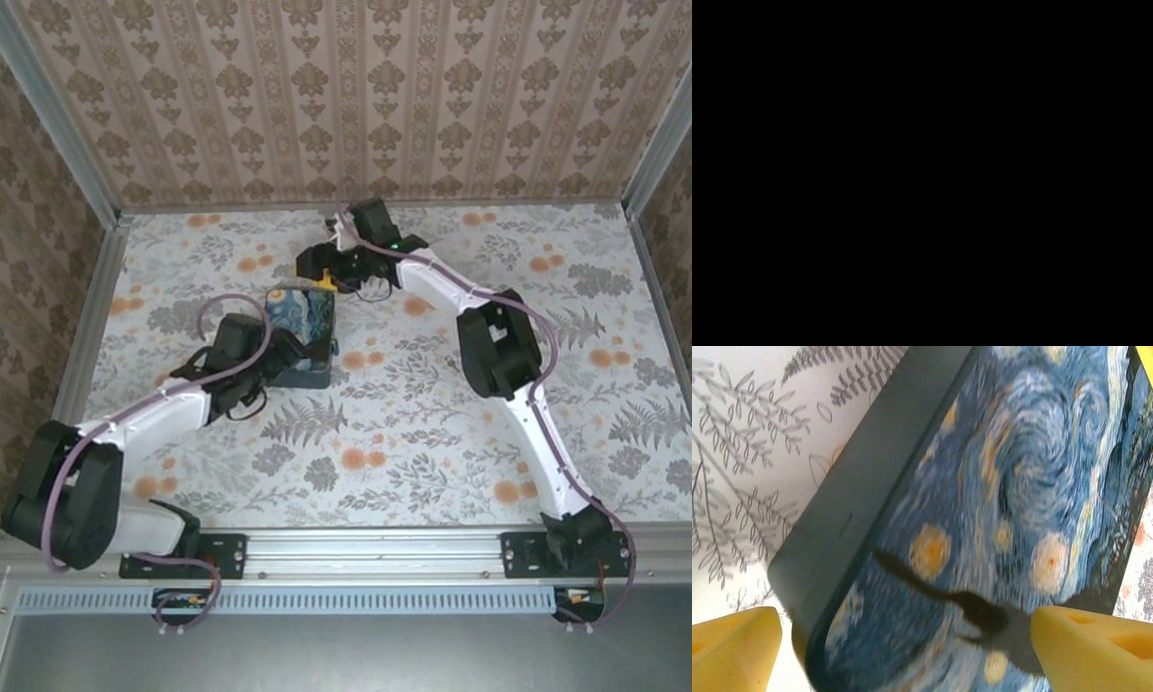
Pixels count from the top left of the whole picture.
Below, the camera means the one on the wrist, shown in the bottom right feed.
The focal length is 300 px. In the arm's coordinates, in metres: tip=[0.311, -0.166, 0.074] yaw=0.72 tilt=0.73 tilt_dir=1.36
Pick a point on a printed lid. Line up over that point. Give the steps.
Printed lid: at (1008, 478)
Spot straight below the gripper: (917, 617)
Error right in the image ≈ 0.024 m
Error up in the image ≈ 0.043 m
Image right, in the arm's axes = (cos(yaw), sin(yaw)) = (cos(0.72), sin(0.72)) = (0.752, 0.659)
Image up, in the arm's axes = (-sin(yaw), cos(yaw)) = (-0.659, 0.752)
Move = error right · image right + error up · image up = 0.024 · (0.752, 0.659) + 0.043 · (-0.659, 0.752) = (-0.010, 0.048) m
New position = tip + move = (0.311, -0.166) + (-0.010, 0.048) = (0.301, -0.118) m
Distance to move = √((-0.010)² + 0.048²) = 0.049 m
Lined up to begin with (within 0.02 m)? 0.049 ≥ 0.02, so no
